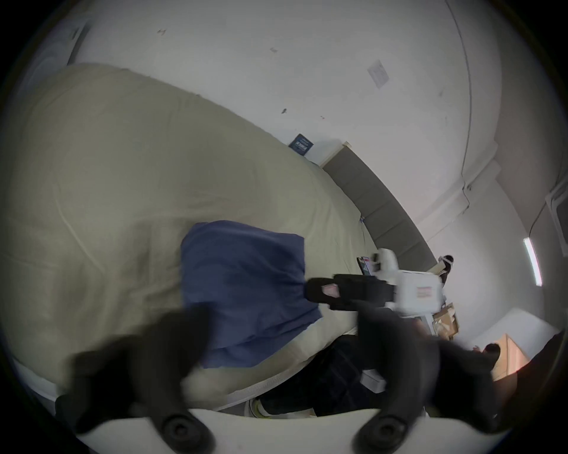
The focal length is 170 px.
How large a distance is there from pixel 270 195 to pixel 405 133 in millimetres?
1812

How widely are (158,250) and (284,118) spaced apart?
3.845 feet

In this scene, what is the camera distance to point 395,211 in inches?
34.85

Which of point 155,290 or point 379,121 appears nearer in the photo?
point 155,290

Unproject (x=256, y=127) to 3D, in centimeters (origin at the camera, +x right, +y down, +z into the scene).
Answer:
(-16.6, -59.6, 88.2)

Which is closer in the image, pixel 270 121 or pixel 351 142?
pixel 270 121

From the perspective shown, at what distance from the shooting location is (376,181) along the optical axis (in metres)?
1.014

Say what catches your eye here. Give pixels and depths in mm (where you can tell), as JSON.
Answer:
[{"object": "shirt", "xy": [245, 282]}, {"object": "grey headboard", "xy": [377, 211], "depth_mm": 968}]

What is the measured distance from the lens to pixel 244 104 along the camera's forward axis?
855 millimetres

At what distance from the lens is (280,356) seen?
209mm

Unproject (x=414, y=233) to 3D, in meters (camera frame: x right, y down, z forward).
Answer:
(0.747, 0.033, 0.779)

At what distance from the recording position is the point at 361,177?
1.100m

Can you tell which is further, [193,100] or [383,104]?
[383,104]

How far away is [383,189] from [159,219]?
1.163 meters

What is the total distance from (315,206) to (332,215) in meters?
0.132

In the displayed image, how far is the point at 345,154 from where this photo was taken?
4.064ft

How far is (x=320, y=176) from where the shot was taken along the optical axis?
1087 mm

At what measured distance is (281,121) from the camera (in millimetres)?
1035
